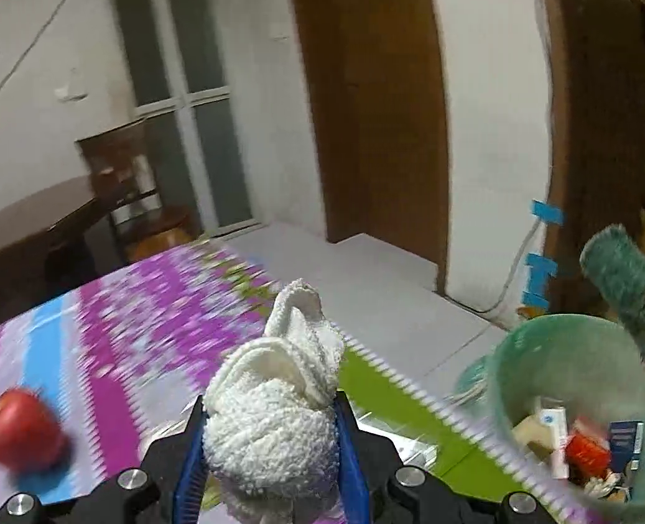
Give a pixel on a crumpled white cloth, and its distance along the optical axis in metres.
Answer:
[276,402], 0.099 metres

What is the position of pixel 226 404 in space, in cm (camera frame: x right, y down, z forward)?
(-2.7, 4.0, 10.0)

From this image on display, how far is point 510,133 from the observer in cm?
134.6

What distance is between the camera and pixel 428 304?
184.2 centimetres

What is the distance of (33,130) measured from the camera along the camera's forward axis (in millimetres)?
1670

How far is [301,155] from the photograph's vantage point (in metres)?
2.356

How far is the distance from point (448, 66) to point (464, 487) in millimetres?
1667

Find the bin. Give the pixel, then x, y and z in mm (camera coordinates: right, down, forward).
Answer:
[580, 402], at (322, 153, 365)

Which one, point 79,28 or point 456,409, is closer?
point 456,409

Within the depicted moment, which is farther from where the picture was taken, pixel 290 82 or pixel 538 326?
pixel 290 82

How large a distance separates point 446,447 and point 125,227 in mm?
2154

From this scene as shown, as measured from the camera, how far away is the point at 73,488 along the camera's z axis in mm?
212

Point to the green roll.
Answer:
[642, 296]

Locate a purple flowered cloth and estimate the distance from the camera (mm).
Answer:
[120, 340], 396 mm

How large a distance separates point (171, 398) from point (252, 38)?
2.561m

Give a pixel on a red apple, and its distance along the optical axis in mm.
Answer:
(24,430), 208 mm

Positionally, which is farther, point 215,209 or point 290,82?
point 215,209

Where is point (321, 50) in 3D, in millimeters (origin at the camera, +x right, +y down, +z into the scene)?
(30, -1245, 1997)

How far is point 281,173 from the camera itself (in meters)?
2.641

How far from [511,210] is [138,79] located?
7.132ft

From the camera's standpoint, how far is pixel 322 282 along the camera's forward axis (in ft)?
6.958

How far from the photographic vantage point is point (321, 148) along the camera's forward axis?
2200mm
